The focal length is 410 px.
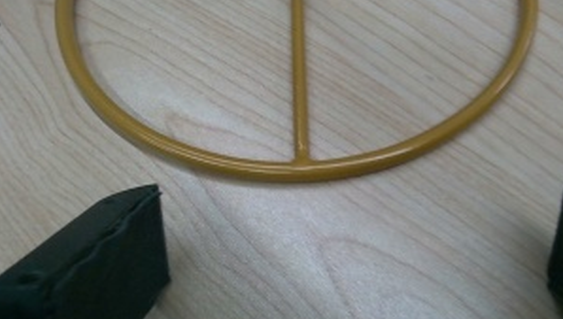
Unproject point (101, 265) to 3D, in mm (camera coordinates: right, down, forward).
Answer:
(-27, 16, 64)

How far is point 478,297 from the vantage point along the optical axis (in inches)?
3.44

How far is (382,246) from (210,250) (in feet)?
0.134

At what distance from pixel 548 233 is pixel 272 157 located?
7.1cm

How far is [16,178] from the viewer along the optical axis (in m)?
0.114

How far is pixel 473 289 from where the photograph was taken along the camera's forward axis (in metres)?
0.088

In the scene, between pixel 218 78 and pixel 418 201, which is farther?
pixel 218 78

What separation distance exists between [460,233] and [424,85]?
4.5cm

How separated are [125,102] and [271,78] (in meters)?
0.042

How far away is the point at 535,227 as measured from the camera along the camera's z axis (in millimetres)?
94

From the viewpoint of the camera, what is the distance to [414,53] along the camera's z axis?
0.406ft

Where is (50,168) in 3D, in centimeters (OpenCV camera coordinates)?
(-6.1, 0.3, 11.5)

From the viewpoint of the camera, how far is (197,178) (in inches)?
4.30

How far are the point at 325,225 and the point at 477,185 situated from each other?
0.040 metres

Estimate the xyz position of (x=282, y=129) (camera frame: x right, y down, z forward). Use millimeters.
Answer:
(1, -8, 114)

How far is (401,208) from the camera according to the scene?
10.0 centimetres

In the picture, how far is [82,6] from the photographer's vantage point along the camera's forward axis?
0.146m

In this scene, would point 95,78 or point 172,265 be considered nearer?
point 172,265

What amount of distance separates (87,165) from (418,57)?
9.9cm

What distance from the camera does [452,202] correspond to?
9.9cm

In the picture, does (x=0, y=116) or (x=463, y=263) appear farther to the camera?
(x=0, y=116)
